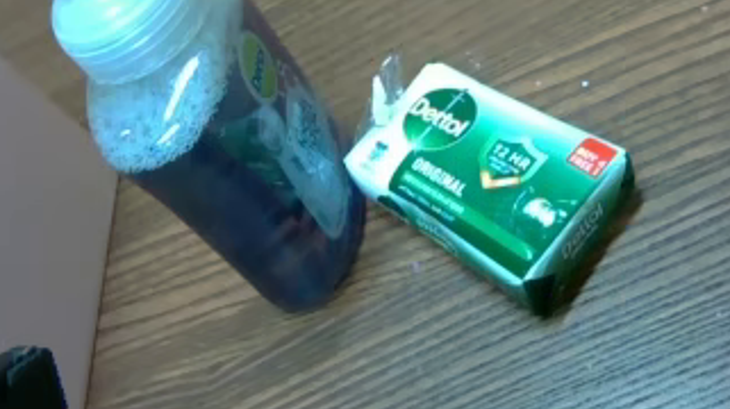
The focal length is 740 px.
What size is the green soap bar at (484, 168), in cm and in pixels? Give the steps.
Actual size ≈ 8.7 cm
Opposite edges: (393, 107), (597, 243)
Apparent size = √((597 - 393)² + (243 - 107)²) = 245 px
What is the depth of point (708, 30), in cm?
27.4
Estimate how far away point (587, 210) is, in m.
0.222
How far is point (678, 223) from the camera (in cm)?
23.2
